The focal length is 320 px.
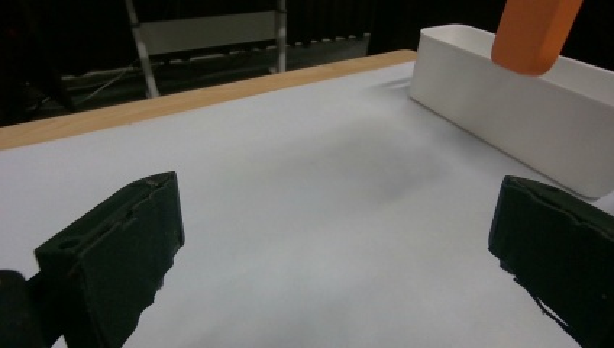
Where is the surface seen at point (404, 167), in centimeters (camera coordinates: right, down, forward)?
(10.7, -0.8, 34.3)

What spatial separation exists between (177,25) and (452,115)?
1528mm

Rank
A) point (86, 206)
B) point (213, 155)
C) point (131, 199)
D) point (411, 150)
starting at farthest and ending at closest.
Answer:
1. point (411, 150)
2. point (213, 155)
3. point (86, 206)
4. point (131, 199)

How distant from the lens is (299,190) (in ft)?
1.001

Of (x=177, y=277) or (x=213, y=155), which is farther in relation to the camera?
(x=213, y=155)

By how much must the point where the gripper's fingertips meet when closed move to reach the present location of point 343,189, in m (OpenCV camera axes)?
(0.027, 0.007, 0.197)

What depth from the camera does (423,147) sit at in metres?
0.374

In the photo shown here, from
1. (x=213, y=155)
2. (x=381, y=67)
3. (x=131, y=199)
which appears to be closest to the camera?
(x=131, y=199)

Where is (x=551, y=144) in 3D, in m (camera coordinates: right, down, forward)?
(0.254, -0.031, 0.324)

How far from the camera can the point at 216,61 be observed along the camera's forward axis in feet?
6.952

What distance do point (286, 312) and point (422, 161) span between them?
8.94 inches

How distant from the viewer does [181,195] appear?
11.49 inches

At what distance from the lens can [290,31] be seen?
2.328 m

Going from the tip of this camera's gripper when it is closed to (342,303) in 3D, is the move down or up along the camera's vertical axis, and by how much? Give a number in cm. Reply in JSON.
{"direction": "down", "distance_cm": 8.3}

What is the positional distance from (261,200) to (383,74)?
354 mm

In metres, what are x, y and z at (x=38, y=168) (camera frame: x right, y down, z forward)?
(-0.264, -0.005, 0.306)

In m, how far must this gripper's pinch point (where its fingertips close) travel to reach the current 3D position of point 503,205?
0.052

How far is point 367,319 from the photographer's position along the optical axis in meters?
0.212

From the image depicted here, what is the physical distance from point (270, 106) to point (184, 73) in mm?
1778

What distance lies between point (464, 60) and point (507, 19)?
162mm

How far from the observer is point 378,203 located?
298 millimetres

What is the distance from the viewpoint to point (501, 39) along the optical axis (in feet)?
0.728

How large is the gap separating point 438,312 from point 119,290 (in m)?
0.216

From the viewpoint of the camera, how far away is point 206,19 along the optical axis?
5.158 ft

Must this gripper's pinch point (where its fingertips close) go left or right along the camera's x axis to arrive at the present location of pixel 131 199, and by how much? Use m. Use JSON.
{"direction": "left", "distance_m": 0.050}

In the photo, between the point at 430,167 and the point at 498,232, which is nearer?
the point at 498,232

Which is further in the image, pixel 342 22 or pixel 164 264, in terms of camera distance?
pixel 342 22
